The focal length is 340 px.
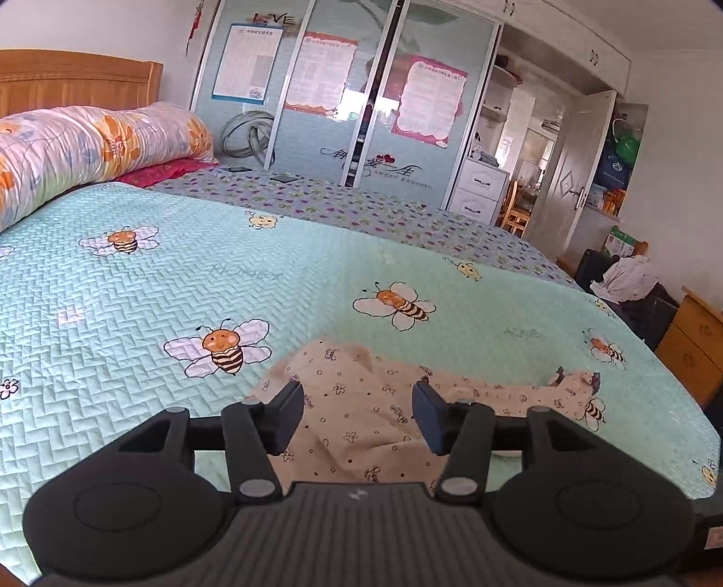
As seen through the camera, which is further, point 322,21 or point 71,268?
point 322,21

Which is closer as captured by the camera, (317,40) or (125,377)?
(125,377)

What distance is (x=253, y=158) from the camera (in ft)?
7.678

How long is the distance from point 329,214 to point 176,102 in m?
1.800

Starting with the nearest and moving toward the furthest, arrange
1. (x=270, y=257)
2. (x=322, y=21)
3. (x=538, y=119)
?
(x=270, y=257), (x=322, y=21), (x=538, y=119)

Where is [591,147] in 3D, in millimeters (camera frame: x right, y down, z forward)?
(1955, -1254, 2225)

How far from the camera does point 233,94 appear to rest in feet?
6.882

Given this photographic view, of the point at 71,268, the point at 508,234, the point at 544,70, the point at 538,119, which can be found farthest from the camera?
the point at 538,119

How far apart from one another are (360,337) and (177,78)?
7.617 feet

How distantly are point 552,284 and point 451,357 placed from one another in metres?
0.765

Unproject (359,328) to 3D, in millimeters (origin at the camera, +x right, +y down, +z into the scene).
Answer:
(-3, 54, 528)

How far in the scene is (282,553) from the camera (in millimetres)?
41

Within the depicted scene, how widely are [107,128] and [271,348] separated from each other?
0.877 meters

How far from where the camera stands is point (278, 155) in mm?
2356

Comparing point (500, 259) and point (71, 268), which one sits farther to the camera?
point (500, 259)

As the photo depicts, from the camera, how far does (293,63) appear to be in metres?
2.026

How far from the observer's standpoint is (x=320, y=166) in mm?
2407

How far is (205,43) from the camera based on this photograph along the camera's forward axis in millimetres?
1856

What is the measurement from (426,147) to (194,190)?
1.824m

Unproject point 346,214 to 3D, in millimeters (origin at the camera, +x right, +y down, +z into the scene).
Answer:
(-51, -272, 1156)

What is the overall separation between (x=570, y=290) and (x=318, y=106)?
205.1cm

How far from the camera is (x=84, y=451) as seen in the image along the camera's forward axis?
0.684 ft

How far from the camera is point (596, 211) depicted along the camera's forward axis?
7.613 ft
